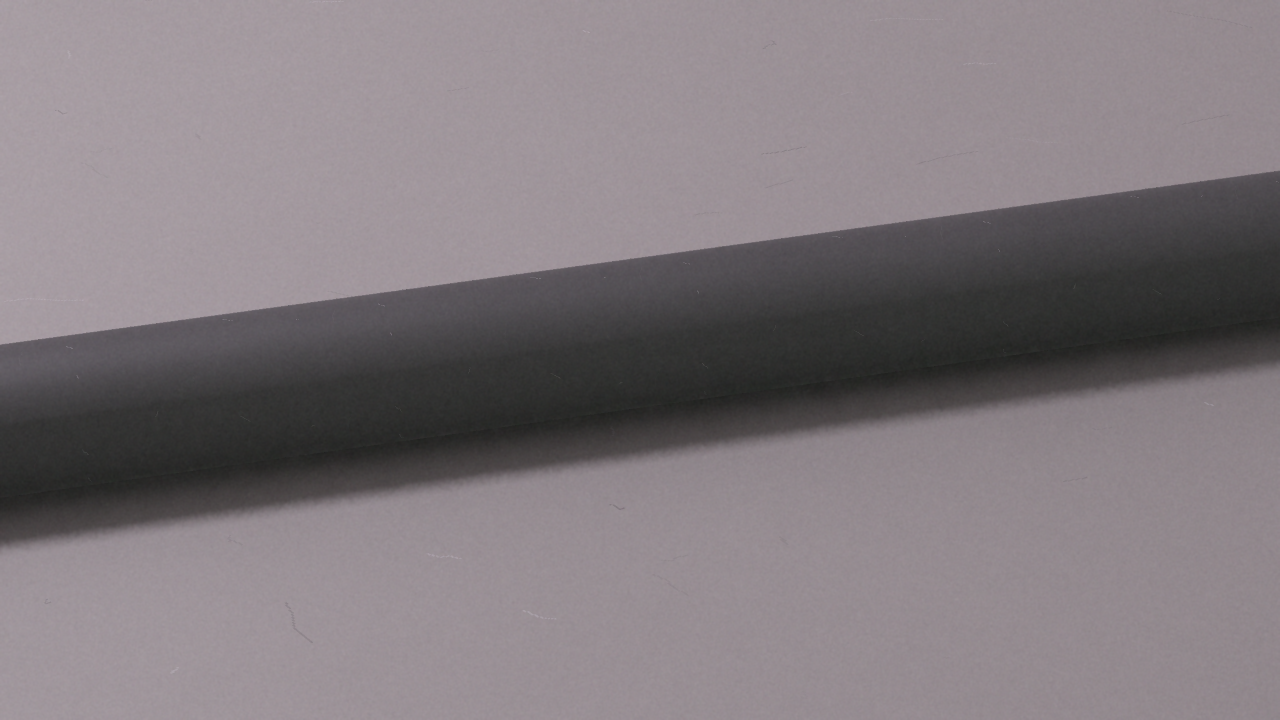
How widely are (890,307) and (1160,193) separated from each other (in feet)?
0.171

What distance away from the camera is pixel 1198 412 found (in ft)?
2.924

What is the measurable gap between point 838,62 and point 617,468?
15.7cm

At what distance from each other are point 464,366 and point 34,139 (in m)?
0.153

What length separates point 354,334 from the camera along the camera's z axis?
34.48 inches

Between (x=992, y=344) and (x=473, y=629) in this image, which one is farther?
(x=992, y=344)

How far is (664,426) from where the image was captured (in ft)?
2.932

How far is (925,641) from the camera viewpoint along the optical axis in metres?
0.831

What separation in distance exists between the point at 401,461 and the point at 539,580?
0.046m

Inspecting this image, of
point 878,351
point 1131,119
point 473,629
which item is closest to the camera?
point 473,629

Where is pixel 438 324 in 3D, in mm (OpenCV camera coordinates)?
(-33, -6, 878)

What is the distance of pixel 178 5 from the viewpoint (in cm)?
104.9

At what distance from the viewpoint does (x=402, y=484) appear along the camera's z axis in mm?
880

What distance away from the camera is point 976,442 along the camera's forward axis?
34.85 inches

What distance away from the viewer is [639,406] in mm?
892

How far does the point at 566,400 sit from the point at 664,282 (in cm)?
2.5

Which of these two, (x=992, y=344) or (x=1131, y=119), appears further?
(x=1131, y=119)

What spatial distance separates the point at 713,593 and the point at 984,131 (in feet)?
0.555

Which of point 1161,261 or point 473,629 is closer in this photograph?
point 473,629

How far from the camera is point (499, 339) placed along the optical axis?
879mm

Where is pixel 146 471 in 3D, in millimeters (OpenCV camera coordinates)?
(-80, 18, 876)

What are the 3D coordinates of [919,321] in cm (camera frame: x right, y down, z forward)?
(4.6, -0.6, 89.1)

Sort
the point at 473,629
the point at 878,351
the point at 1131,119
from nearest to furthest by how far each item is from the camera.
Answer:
the point at 473,629, the point at 878,351, the point at 1131,119
